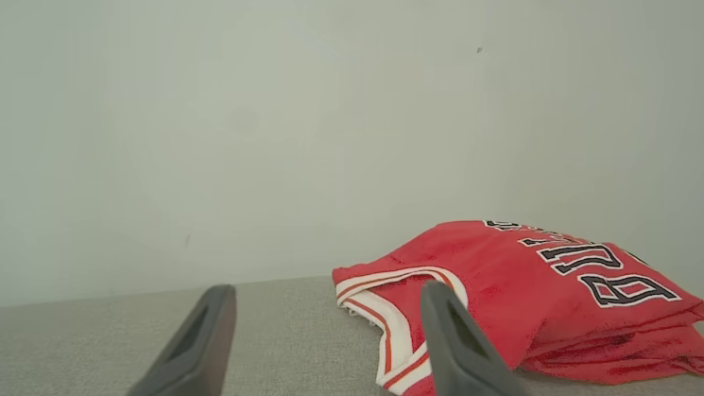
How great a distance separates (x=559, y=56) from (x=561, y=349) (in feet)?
1.32

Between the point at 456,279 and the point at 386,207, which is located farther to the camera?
the point at 386,207

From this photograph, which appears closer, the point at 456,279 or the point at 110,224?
the point at 456,279

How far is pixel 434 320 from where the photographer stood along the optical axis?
9.7cm

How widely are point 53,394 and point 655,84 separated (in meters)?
0.71

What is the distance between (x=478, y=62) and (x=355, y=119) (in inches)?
6.28

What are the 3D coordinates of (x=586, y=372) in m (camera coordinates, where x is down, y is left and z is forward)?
(0.113, -0.151, 0.291)

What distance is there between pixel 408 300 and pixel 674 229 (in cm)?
52.2

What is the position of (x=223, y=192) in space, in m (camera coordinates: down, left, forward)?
(-0.007, 0.164, 0.594)

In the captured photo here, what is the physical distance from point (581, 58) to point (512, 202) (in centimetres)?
19.1

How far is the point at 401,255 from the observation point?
1.275 feet

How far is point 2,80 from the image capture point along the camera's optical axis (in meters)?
0.54

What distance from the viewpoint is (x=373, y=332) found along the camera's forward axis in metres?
0.36

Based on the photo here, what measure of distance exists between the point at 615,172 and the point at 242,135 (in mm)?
487

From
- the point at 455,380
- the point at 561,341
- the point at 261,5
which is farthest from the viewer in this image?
the point at 261,5

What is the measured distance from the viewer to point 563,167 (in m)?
0.62

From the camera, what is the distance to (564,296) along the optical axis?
28.7 centimetres

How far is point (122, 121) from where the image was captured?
1.837 feet

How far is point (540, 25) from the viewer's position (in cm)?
56.6

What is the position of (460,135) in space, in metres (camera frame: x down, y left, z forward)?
(-0.077, -0.136, 0.596)

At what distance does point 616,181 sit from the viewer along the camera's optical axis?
2.062ft

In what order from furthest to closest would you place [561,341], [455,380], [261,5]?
1. [261,5]
2. [561,341]
3. [455,380]

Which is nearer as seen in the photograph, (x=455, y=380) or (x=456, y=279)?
(x=455, y=380)
